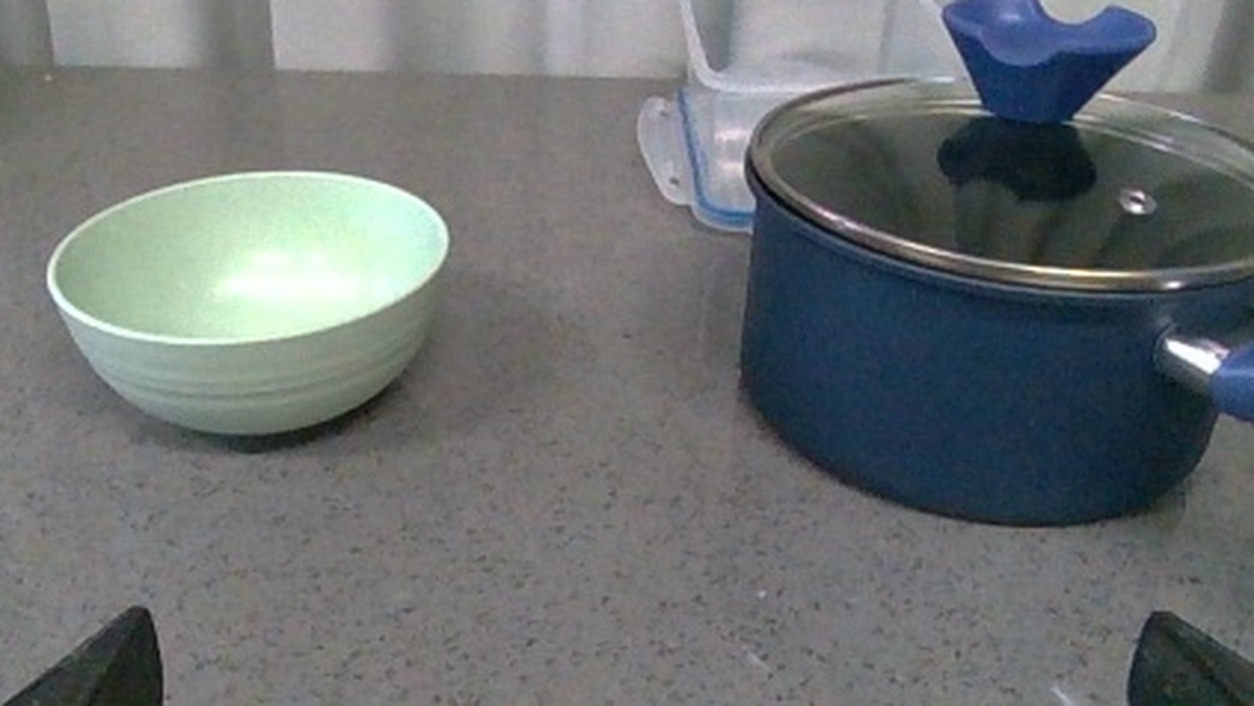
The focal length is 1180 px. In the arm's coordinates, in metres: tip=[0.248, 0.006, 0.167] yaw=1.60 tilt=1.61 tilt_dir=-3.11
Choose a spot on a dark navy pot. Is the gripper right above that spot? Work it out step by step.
Dark navy pot: pixel (1021, 292)
Going straight down, the gripper lands: below the image
Gap right in the image ≈ 0.119 m
Gap up in the image ≈ 0.204 m
Image right, in the arm's axes = (cos(yaw), sin(yaw)) = (cos(1.60), sin(1.60)) = (-0.029, 1.000)
Image up, in the arm's axes = (-sin(yaw), cos(yaw)) = (-1.000, -0.029)
Move = gap right · image right + gap up · image up = 0.119 · (-0.029, 1.000) + 0.204 · (-1.000, -0.029) = (-0.207, 0.113) m
Goal = tip + move = (0.248, 0.006) + (-0.207, 0.113) = (0.041, 0.119) m
Distance to move = √((-0.207)² + 0.113²) = 0.236 m
Lined up (within 0.02 m)? 0.236 ≥ 0.02, so no
